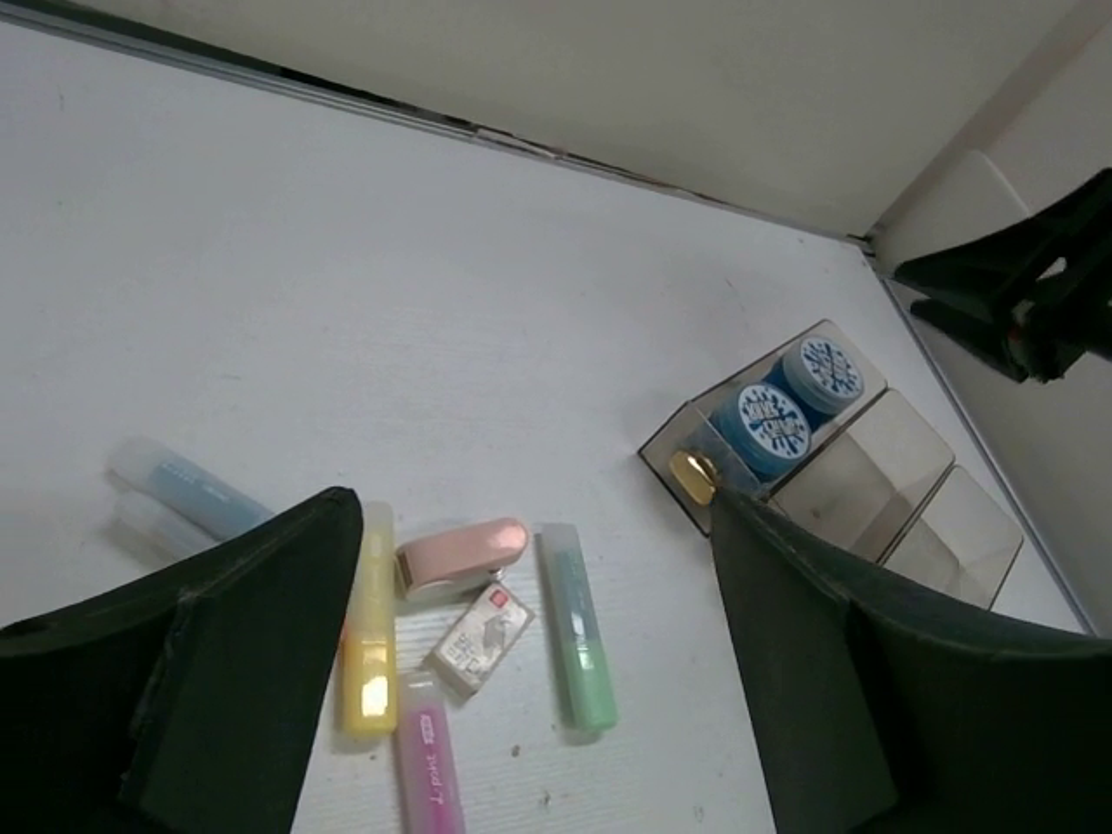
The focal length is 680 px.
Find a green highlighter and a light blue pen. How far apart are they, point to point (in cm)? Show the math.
Green highlighter: at (593, 704), depth ~ 35.3 cm
Light blue pen: at (152, 468), depth ~ 32.7 cm
Offset in the image plane ~ 24.8 cm
Depth offset = 35.3 - 32.7 = 2.6 cm
Distance = sqrt(offset in the image plane**2 + depth offset**2) = sqrt(24.8**2 + 2.6**2) = 24.9 cm
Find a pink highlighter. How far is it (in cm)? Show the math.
Position in the image: (430, 789)
Opposite edges: (400, 758), (450, 751)
Size in the image = sqrt((450 - 400)**2 + (758 - 751)**2) = 50 px
Actual size ~ 2.2 cm
Distance = focal length * actual size / size in the image = 680 * 2.2 / 50 = 29.9 cm
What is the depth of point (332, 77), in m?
0.578
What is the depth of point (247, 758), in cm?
9.7
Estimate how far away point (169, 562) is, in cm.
31.5
